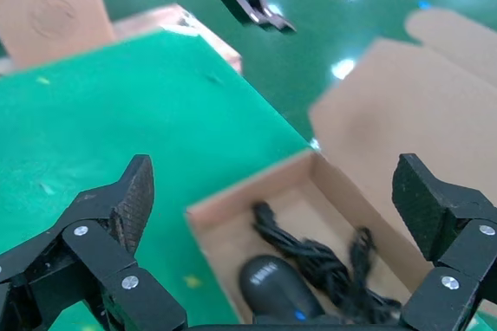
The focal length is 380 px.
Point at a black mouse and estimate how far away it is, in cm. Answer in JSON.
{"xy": [280, 299], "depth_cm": 34.7}
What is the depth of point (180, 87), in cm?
64.2
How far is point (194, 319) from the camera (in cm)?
37.9
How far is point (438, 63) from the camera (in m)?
0.390
